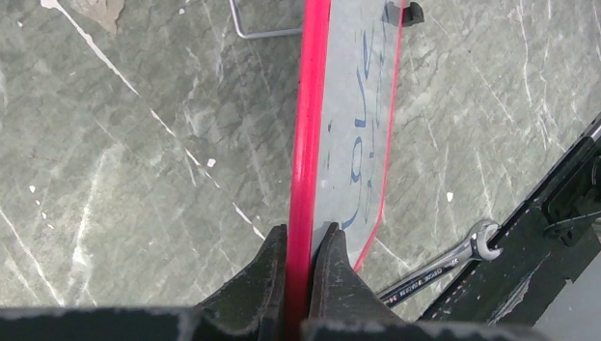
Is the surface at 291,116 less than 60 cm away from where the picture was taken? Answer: Yes
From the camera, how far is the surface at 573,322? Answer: About 48.8 cm
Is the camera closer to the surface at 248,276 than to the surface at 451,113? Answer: Yes
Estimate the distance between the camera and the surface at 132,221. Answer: About 33.0 cm
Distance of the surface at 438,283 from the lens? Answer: About 42.4 cm
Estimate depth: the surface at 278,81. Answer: About 36.5 cm
